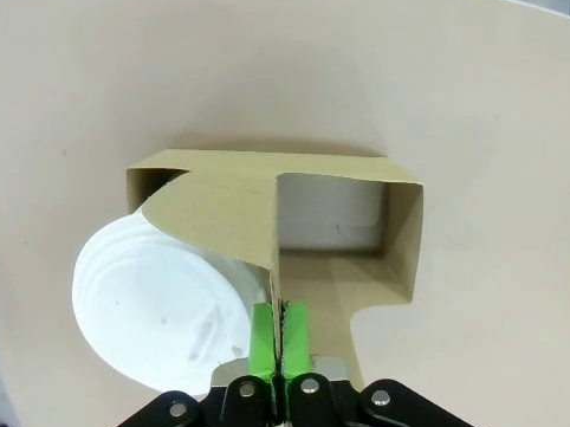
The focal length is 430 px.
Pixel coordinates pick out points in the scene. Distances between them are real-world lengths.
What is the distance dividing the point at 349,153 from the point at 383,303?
0.390ft

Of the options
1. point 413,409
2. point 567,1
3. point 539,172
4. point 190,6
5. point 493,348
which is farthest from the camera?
point 567,1

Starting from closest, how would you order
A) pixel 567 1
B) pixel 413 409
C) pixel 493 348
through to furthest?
1. pixel 413 409
2. pixel 493 348
3. pixel 567 1

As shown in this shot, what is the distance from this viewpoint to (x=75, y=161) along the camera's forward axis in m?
0.329

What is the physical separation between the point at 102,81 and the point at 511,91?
33.7 centimetres

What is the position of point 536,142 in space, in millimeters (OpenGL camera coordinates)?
(222, 63, -330)

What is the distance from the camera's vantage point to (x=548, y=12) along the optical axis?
11.74 inches

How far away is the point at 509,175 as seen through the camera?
1.110 feet

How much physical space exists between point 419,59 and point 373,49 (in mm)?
38

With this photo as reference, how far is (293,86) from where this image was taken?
12.49 inches

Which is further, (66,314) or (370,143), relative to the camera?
(66,314)

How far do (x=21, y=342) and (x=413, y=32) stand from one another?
1.554 feet

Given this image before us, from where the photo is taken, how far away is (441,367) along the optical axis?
39.0 centimetres

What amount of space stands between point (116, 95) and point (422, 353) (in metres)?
0.358

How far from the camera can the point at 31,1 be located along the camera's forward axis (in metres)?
0.289

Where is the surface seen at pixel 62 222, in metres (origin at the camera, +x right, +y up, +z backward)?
(-0.196, -0.008, -0.343)

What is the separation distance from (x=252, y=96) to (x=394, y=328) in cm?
23.8

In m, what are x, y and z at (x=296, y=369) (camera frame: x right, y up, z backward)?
(0.003, -0.044, -0.115)

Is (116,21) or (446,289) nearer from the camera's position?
(116,21)

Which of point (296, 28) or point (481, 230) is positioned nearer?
point (296, 28)

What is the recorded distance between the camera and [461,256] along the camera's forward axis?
0.358 m

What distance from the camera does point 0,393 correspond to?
4.856 ft

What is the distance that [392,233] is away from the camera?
0.330 m
